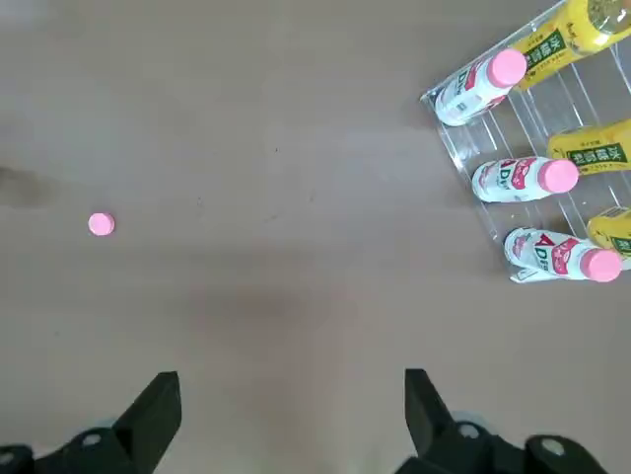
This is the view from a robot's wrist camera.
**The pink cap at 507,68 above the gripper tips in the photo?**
yes

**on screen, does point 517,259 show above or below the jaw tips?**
above

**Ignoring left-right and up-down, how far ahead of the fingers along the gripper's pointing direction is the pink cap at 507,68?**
0.302 meters

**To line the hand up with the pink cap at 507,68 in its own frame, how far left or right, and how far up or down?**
0.224 meters right, 0.214 meters up

